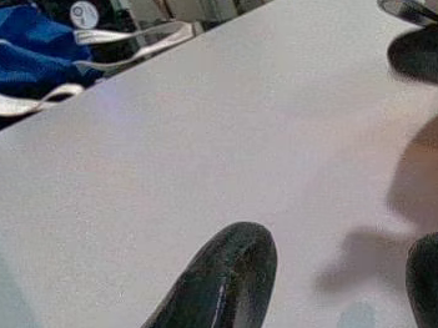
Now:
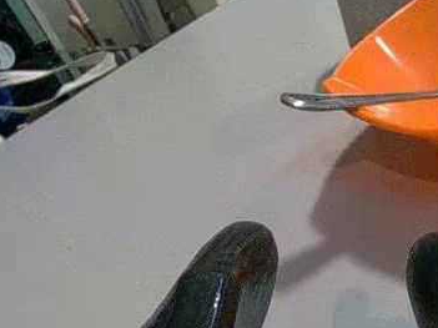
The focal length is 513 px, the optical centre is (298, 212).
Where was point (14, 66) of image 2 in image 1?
[96, 27]
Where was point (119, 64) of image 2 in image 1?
[195, 34]
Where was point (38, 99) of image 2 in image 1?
[115, 58]
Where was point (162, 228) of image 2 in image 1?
[232, 178]
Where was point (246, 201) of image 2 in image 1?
[314, 161]
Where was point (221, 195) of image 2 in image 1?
[290, 154]
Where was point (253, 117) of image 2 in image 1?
[326, 90]
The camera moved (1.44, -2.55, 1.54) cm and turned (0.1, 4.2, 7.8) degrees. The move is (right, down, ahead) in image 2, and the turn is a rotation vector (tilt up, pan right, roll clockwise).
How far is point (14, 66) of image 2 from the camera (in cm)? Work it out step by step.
Same point in image 1: (96, 27)
Lens distortion: small
Corrected for the turn = (96, 27) rotated by (-0.1, -4.2, -7.8) degrees = (27, 54)
Shift in x = 27 - 14 = 13 px
Pixels from centre = 27 - 298 = -271 px
Depth = (focal length * move right - pixels from centre * move ahead) / shift = (513 * 1.44 - (-271) * 1.54) / 13 = (738.72 - (-417.34)) / 13 = 1156.06 / 13 = 88.9 cm
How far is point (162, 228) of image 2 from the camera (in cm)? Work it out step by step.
Same point in image 1: (232, 178)
Lens distortion: small
Corrected for the turn = (232, 178) rotated by (-0.1, -4.2, -7.8) degrees = (189, 190)
Shift in y = 190 - 228 = -38 px
Pixels from centre = 190 - 212 = -22 px
Depth = (focal length * move down - pixels from centre * move ahead) / shift = (513 * (-2.55) - (-22) * 1.54) / (-38) = (-1308.15 - (-33.88)) / (-38) = -1274.27 / (-38) = 33.5 cm
